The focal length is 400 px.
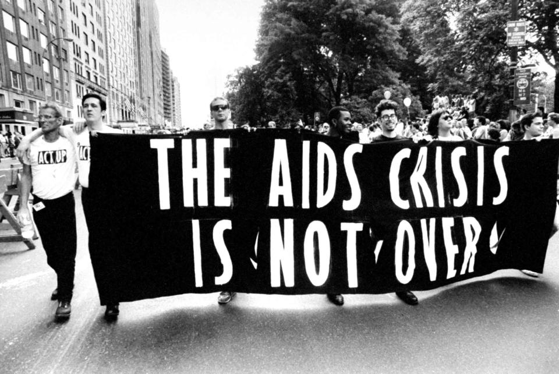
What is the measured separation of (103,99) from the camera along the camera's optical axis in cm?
381

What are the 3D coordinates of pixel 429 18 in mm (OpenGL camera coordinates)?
(9280, 10397, -24906)

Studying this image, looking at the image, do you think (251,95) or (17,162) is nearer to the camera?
(17,162)

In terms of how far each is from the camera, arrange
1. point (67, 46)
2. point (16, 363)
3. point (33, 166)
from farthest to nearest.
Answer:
point (67, 46)
point (33, 166)
point (16, 363)

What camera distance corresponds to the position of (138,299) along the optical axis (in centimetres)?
355

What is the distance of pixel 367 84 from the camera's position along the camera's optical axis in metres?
32.3

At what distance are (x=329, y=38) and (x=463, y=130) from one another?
73.1 feet

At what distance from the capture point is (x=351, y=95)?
32.7 metres

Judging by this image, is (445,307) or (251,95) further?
(251,95)

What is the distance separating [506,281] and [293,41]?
99.7 ft

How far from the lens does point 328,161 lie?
3.76 metres

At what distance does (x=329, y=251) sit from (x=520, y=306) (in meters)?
1.80

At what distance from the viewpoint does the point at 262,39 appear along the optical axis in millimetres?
33781

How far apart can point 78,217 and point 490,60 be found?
74.4 ft

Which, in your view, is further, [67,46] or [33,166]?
[67,46]

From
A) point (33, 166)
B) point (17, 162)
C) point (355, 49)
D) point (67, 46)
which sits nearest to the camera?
point (33, 166)

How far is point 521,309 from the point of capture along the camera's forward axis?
3.59m

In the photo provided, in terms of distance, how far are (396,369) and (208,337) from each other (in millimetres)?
1411

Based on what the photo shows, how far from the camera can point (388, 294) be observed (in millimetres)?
4059

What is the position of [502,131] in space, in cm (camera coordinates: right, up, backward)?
(633, 156, -1140)

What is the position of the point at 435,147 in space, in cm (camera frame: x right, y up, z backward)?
(156, 40, -402)

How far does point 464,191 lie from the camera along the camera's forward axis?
4074 mm

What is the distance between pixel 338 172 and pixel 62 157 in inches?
99.8
